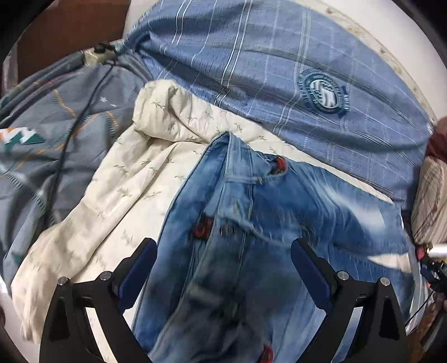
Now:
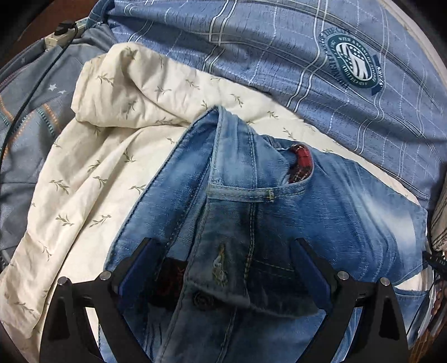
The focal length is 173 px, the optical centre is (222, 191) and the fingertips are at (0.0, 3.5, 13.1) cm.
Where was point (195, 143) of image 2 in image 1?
[214, 154]
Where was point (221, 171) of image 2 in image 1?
[232, 167]
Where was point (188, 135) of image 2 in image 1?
[209, 148]
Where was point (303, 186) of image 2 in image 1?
[280, 177]
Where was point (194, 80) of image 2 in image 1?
[210, 112]
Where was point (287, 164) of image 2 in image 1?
[270, 166]
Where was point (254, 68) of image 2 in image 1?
[250, 104]
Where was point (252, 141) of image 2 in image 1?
[249, 153]
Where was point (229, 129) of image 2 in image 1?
[235, 146]
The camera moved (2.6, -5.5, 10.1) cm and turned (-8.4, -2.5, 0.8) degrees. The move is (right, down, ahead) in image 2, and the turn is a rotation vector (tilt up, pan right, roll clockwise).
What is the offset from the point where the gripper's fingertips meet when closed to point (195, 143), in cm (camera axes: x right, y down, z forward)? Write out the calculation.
Same point in image 1: (214, 154)
Lens distortion: small
Without the rotation = (214, 154) rotated by (8.4, 2.5, -0.8) degrees = (221, 127)
Parallax in x = 221 - 195 = 26 px
Pixels from centre = 221 - 222 = -1 px
Depth = (focal length * move right - pixels from centre * move ahead) / parallax = (173 * 2.6 - (-1) * 10.1) / 26 = (449.8 - (-10.1)) / 26 = 459.9 / 26 = 17.7 cm
Right of the camera ~ -2.8 cm
Down from the camera ~ -5.1 cm
From the fingertips = (right, down, depth) - fingertips = (-2.8, -5.1, 17.7) - (0.0, 3.5, 13.1) = (-2.8, -8.6, 4.6) cm
Would closing now pinch that exact spot? no
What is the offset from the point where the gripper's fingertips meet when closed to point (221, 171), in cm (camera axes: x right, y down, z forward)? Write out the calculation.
Same point in image 1: (232, 167)
Lens distortion: small
Without the rotation = (232, 167) rotated by (8.4, 2.5, -0.8) degrees = (240, 140)
Parallax in y = 140 - 171 = -31 px
Pixels from centre = 140 - 191 = -51 px
Depth = (focal length * move down - pixels from centre * move ahead) / parallax = (173 * (-5.5) - (-51) * 10.1) / (-31) = (-951.5 - (-515.1)) / (-31) = -436.4 / (-31) = 14.1 cm
Right of the camera = (x - centre x) * depth / focal length = (221 - 222) * 14.1 / 173 = -0.1 cm
Down from the camera = (y - centre y) * depth / focal length = (171 - 191) * 14.1 / 173 = -1.6 cm
From the fingertips = (right, down, depth) - fingertips = (-0.1, -1.6, 14.1) - (0.0, 3.5, 13.1) = (-0.1, -5.1, 1.0) cm
Would closing now pinch that exact spot? no
